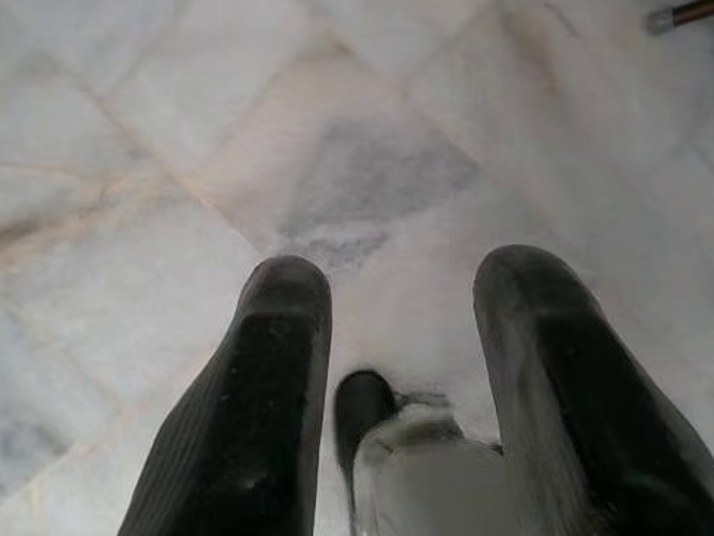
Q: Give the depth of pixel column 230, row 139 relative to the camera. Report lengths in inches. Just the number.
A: 26.5
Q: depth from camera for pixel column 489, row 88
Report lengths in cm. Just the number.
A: 67.6
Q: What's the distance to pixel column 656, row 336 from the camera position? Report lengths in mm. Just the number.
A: 647
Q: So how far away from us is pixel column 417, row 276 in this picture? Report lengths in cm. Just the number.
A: 65.6
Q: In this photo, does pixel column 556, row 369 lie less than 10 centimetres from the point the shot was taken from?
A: Yes.
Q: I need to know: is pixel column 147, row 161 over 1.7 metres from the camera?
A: No.
